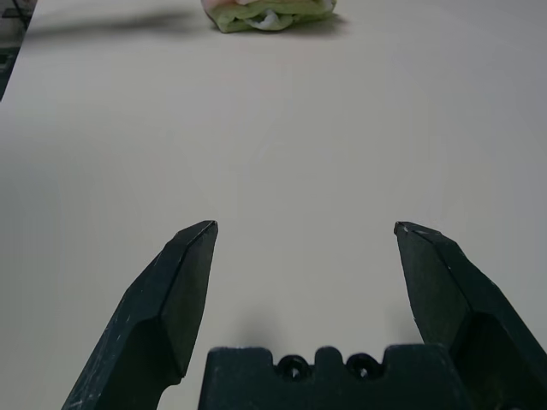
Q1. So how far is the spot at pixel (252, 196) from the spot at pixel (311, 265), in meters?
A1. 0.065 m

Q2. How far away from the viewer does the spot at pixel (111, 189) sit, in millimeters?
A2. 232 mm

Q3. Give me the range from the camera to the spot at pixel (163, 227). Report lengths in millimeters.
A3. 211 mm

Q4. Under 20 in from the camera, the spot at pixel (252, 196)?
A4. yes

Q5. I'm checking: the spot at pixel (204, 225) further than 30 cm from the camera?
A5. no

